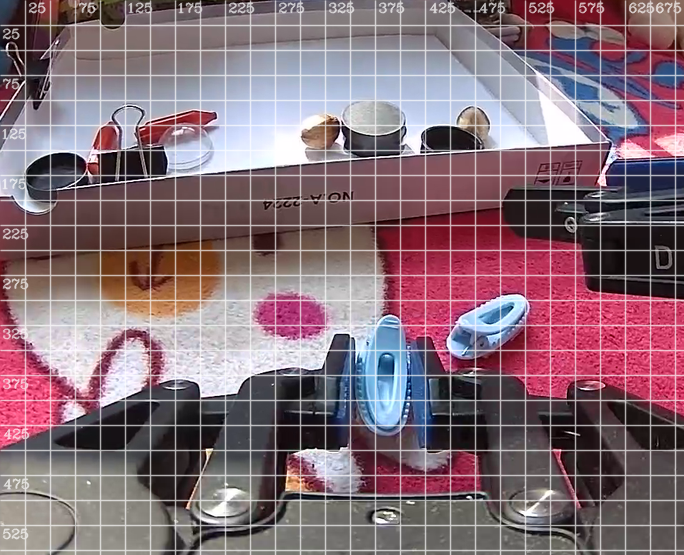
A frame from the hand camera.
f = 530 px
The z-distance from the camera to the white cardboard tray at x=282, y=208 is 0.217 m.
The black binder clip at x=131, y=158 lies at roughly 0.234 m from the camera.
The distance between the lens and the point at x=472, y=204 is 0.242 m.
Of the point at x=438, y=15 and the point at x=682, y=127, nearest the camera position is the point at x=682, y=127.
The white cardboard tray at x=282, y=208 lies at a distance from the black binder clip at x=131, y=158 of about 0.082 m.
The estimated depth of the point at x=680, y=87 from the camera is 0.383 m.
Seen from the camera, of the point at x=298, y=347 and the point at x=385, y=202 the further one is the point at x=385, y=202.
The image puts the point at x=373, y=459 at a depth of 0.158 m.
